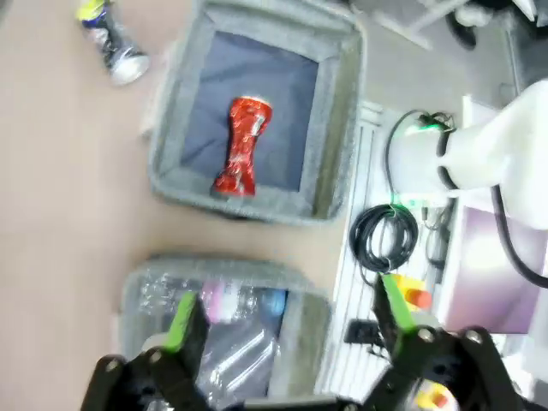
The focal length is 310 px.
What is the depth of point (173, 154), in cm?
35.8
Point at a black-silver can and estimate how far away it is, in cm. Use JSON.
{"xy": [112, 47], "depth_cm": 29.1}
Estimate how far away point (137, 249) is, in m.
0.356
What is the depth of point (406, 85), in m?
1.471
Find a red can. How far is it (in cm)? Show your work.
Pixel: (241, 145)
Edges: (233, 195), (254, 97)
Apparent span = sqrt((254 - 233)^2 + (195 - 97)^2) = 100 px
Physical span ≈ 11.7 cm
Depth = focal length * physical span / apparent span = 310 * 11.7 / 100 = 36.3 cm
